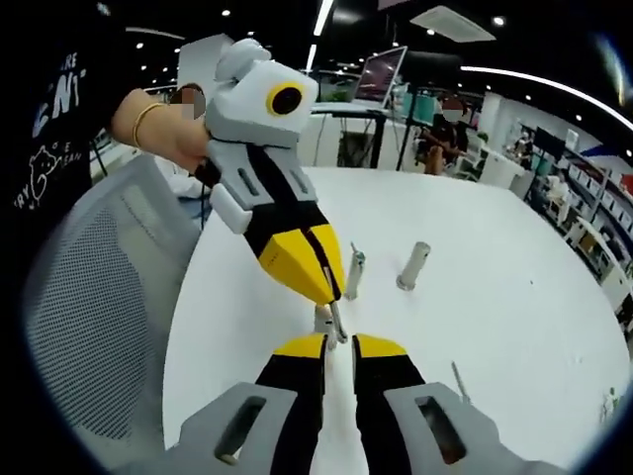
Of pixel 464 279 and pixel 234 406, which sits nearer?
pixel 234 406

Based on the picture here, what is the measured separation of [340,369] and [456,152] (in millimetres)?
2430

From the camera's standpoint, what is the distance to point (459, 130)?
1.76m

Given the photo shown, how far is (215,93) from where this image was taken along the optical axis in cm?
10.7

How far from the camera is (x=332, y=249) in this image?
132 mm

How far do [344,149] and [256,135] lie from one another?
6.946ft

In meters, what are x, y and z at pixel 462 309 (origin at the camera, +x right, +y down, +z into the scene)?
(0.175, 0.089, 0.226)

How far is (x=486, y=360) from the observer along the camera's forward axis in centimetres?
16.5

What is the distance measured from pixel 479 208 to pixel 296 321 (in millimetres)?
568

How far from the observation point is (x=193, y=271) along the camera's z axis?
0.24 m

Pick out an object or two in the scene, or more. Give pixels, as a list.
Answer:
- thin cotter pin (335, 319)

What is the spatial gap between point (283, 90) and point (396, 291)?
0.24 metres

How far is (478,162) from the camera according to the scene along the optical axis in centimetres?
275.4

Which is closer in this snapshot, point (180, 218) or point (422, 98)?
point (180, 218)

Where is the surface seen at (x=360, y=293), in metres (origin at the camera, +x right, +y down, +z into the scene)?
(0.037, 0.061, 0.242)

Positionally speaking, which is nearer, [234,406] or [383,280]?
[234,406]

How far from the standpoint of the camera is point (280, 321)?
0.670 ft

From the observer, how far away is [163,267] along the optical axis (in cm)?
24.1
